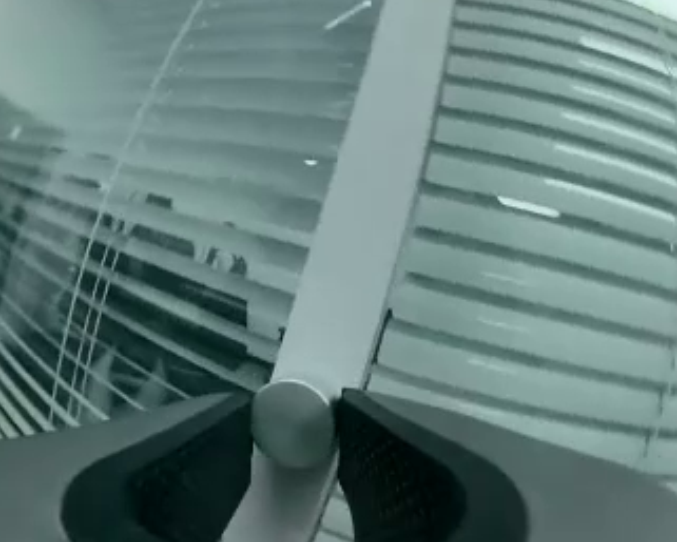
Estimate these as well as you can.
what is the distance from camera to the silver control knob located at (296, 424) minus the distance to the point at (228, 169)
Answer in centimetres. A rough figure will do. Approx. -5 cm.
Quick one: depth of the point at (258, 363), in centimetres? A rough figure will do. Approx. 14 cm.
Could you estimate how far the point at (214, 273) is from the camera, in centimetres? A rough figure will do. Approx. 15 cm.
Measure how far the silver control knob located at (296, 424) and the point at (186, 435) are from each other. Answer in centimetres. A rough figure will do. Approx. 5 cm.
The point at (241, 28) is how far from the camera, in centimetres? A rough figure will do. Approx. 17 cm.
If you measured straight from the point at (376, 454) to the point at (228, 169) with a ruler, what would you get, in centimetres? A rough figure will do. Approx. 15 cm.
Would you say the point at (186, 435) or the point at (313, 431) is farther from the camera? The point at (313, 431).
